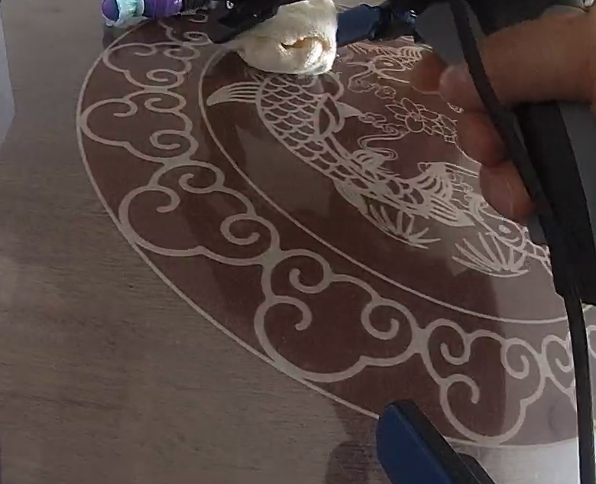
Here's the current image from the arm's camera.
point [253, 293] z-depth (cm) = 15
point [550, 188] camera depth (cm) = 11
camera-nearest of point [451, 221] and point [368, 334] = point [368, 334]
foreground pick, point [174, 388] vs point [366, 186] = point [174, 388]
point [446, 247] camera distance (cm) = 18
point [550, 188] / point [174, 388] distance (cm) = 11
